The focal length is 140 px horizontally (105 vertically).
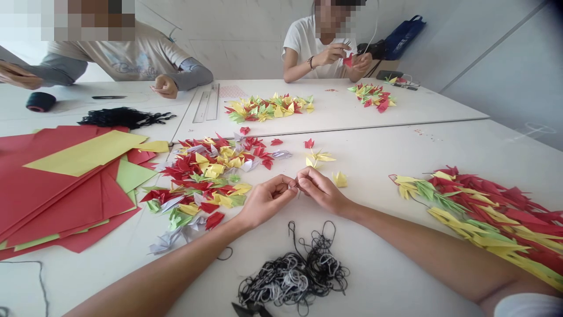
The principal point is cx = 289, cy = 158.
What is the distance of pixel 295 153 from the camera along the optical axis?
0.390 meters

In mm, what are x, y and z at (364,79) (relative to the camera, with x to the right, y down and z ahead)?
(461, -648, 861)

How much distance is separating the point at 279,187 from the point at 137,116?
0.590 meters

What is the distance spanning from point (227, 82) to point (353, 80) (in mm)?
696

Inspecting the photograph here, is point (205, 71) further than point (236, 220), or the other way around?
point (205, 71)

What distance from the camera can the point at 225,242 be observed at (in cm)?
20.7

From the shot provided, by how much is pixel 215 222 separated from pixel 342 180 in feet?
0.910

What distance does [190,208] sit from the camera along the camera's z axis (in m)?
0.266

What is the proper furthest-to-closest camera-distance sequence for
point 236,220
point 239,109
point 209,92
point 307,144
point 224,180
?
point 209,92 → point 239,109 → point 307,144 → point 224,180 → point 236,220

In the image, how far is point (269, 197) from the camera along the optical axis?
0.769ft

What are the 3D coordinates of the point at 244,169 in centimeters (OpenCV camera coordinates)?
(-11.0, 3.3, 33.7)

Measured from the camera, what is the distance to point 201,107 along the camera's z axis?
1.725 ft

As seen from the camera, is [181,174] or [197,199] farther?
[181,174]

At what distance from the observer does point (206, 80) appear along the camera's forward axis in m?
0.690

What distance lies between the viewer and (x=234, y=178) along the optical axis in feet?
1.008

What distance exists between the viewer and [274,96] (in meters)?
0.575

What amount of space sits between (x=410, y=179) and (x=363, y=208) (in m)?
0.199

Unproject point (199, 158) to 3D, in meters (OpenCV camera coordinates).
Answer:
(-0.207, -0.001, 0.314)

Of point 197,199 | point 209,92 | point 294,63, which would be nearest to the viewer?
point 197,199

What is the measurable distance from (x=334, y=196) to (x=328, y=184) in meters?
0.030

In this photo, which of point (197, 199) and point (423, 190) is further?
point (423, 190)

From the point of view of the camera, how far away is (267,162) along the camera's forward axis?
35.5cm

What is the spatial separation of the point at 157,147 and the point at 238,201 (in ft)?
0.999
